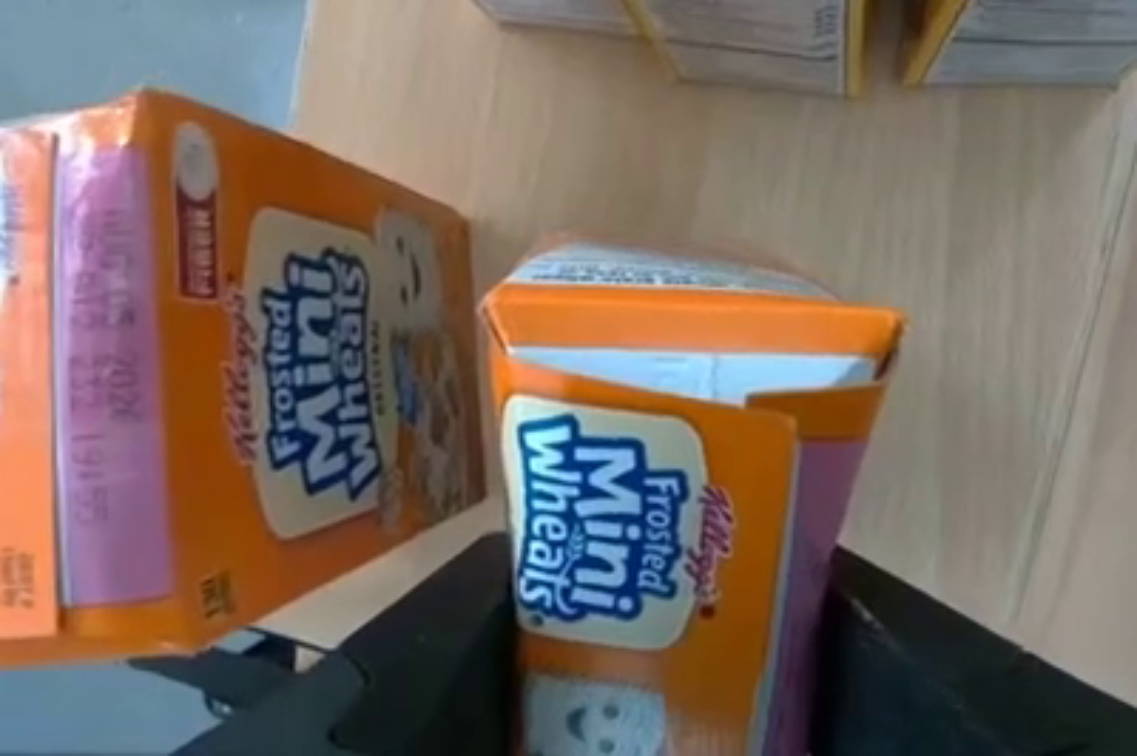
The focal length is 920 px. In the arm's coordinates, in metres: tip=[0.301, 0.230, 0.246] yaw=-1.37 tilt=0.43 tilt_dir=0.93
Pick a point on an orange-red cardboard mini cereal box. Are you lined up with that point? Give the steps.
Orange-red cardboard mini cereal box: pixel (180, 297)
Where the gripper would land: (666, 577)
Gap right in the image ≈ -0.060 m
Gap up in the image ≈ 0.035 m
Image right, in the arm's axes = (cos(yaw), sin(yaw)) = (cos(-1.37), sin(-1.37)) = (0.199, -0.980)
Image up, in the arm's axes = (-sin(yaw), cos(yaw)) = (0.980, 0.199)
Move = gap right × image right + gap up × image up = -0.060 × (0.199, -0.980) + 0.035 × (0.980, 0.199) = (0.022, 0.066) m
Target = tip + move = (0.301, 0.230) + (0.022, 0.066) = (0.323, 0.296) m
Length of the move = √(0.022² + 0.066²) = 0.070 m
Lined up (within 0.02 m)? 0.070 ≥ 0.02, so no
